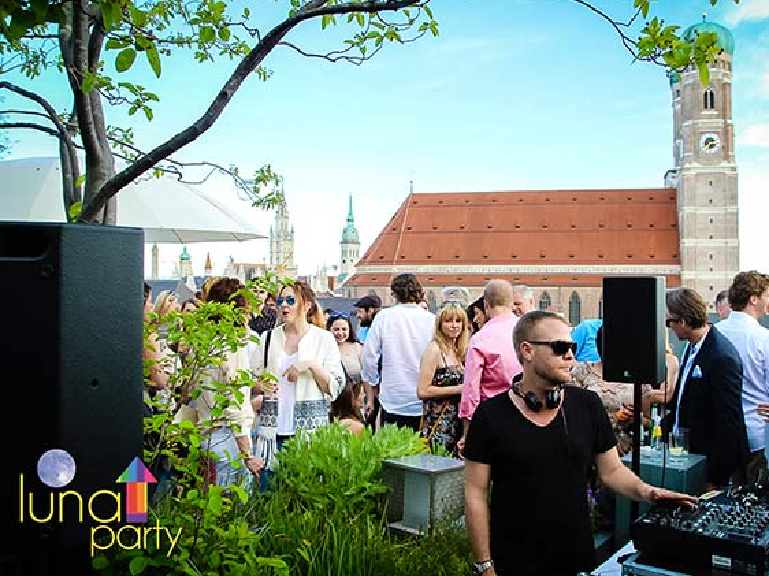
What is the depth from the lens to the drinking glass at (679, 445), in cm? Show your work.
Opposite edges: (675, 425), (678, 461)
Physical size parallel to the image plane ≈ 20.7 cm
Size in the image = sqrt((678 - 675)^2 + (461 - 425)^2) = 36 px
Focal length ≈ 720 px
Depth = focal length * physical size / size in the image = 720 * 20.7 / 36 = 414.0 cm
